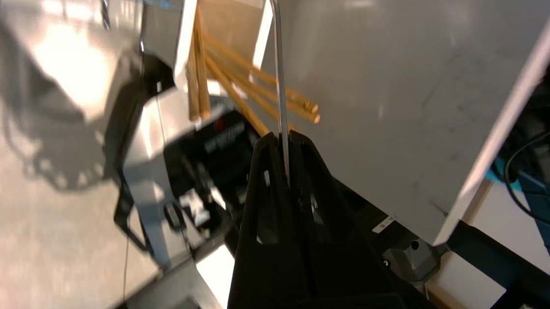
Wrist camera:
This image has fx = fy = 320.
Point x=4, y=208 is how far from the camera? I need it in inches. Answer: About 27.9 inches
Tell me how far into the scene point x=58, y=165 sits, measured from the camera. I need it in inches. Answer: About 28.9 inches
From where this photo was taken, how far away is point x=90, y=21? I need it in inches. Answer: About 26.2 inches
I need to know: is point x=117, y=259 nearer the camera than point x=48, y=98 is? (Y/N) Answer: N
distance from point x=48, y=98 to point x=117, y=259? I need it in inches. Answer: About 19.3 inches
Under 12 inches from the camera, point x=204, y=209? (Y/N) Answer: N
What is the distance between point x=4, y=208 and point x=40, y=68, measured point to point? I need it in inches. Answer: About 13.5 inches
Between point x=204, y=209 and point x=58, y=165, how far is it? I need it in inches. Answer: About 14.6 inches
